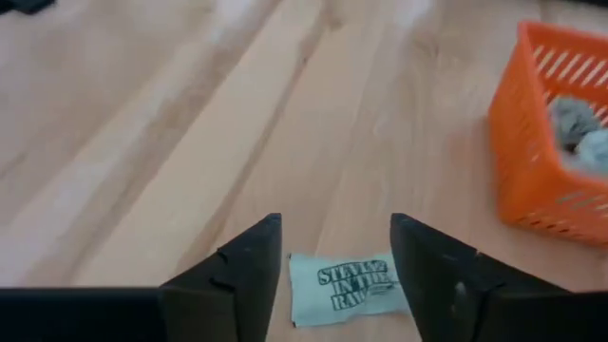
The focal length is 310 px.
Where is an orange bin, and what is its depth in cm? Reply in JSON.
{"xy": [552, 198], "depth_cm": 13.0}
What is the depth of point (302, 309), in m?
0.128
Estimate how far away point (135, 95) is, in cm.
19.4
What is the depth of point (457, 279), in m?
0.067
